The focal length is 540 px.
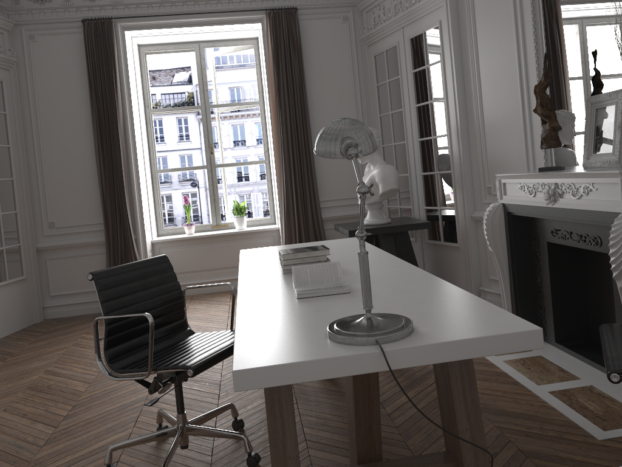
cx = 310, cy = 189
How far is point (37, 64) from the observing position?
18.7 feet

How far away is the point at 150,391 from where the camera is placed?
7.55 ft

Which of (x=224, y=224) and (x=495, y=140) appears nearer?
(x=495, y=140)

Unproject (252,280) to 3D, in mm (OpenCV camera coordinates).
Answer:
(-300, 464, 2748)

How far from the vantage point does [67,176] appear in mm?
5764

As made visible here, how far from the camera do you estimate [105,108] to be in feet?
18.7

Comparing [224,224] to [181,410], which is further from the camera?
[224,224]

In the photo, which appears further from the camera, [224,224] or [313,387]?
[224,224]

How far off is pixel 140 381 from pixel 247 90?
7.63 m

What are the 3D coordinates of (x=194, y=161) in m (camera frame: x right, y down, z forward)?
(-2.04, -0.50, 9.38)

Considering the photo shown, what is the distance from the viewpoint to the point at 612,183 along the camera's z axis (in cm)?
262

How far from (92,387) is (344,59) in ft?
13.8

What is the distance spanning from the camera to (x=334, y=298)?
2.18 meters

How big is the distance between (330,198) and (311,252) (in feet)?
10.7

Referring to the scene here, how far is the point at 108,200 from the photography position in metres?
5.73

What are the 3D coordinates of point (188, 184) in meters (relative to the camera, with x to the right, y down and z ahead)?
(-2.14, -0.09, 9.37)

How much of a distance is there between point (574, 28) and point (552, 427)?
7.73ft

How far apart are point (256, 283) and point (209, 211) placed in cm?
693

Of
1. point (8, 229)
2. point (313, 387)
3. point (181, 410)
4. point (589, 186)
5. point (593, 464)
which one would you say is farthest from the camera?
point (8, 229)

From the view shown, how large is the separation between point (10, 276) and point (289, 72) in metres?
3.51

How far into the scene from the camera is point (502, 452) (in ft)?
7.53

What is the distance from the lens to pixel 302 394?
10.2 feet

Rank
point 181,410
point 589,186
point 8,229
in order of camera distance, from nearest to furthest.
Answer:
point 181,410 < point 589,186 < point 8,229
